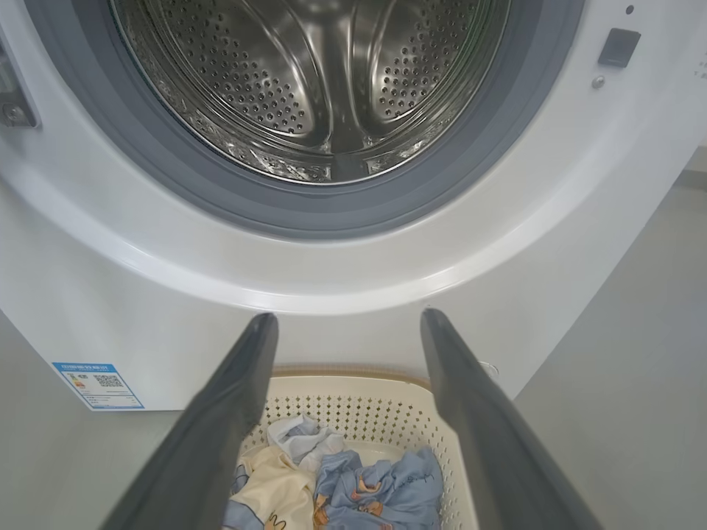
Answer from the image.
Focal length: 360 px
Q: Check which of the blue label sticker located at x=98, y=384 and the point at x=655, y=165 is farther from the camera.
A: The farther one is the blue label sticker located at x=98, y=384.
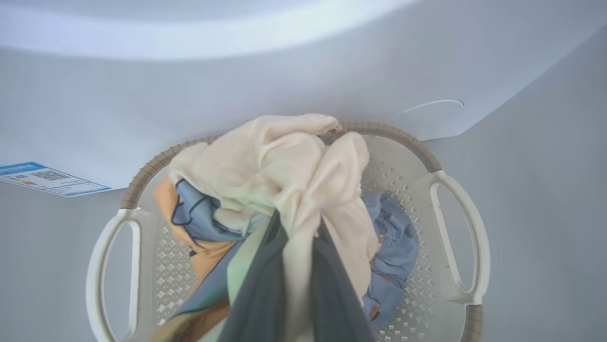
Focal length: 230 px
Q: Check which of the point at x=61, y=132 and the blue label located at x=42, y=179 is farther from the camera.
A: The farther one is the blue label located at x=42, y=179.
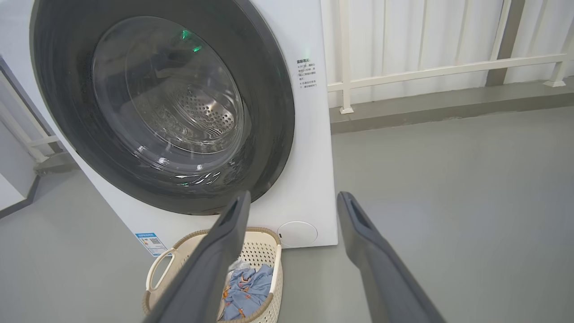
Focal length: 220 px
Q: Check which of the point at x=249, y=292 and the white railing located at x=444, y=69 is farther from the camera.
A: The farther one is the white railing located at x=444, y=69.
